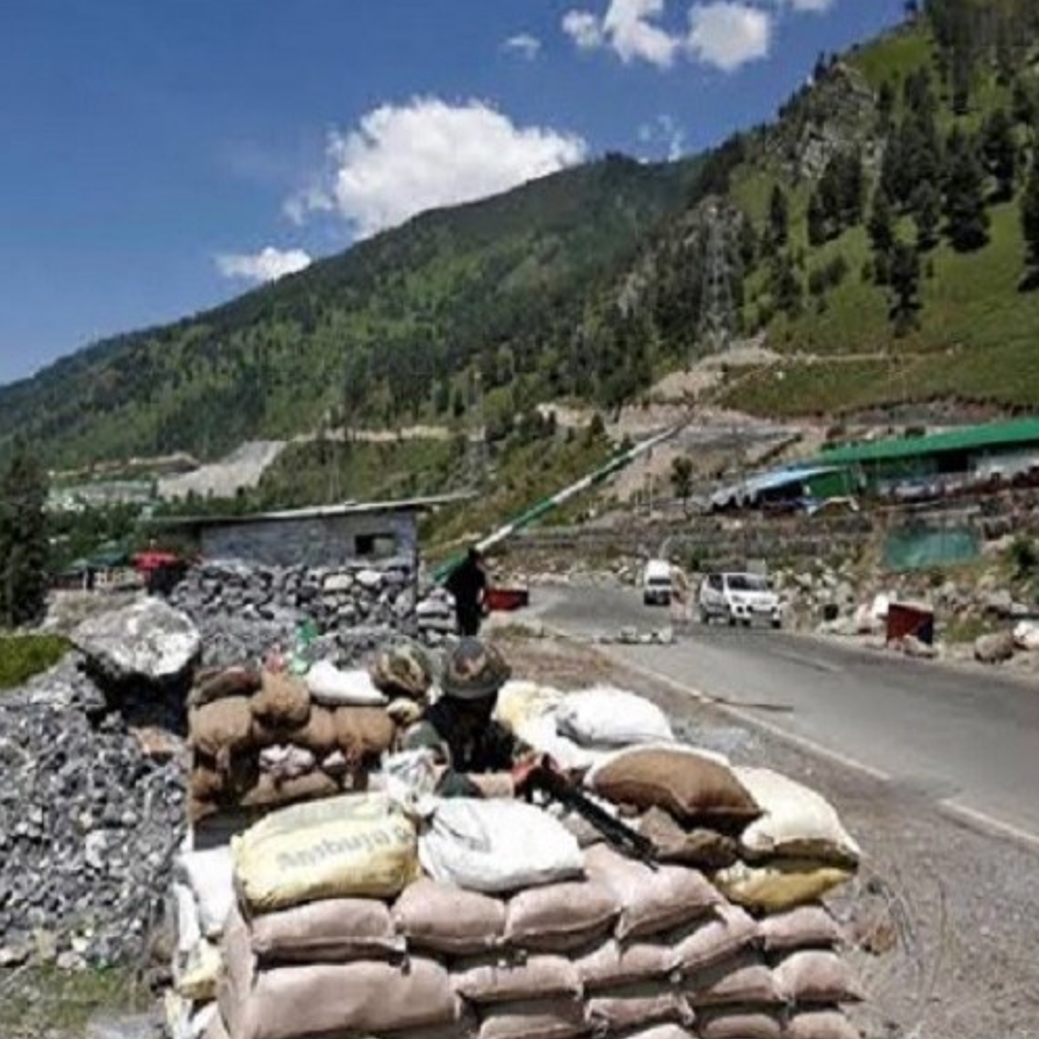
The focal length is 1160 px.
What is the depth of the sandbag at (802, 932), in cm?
531.2
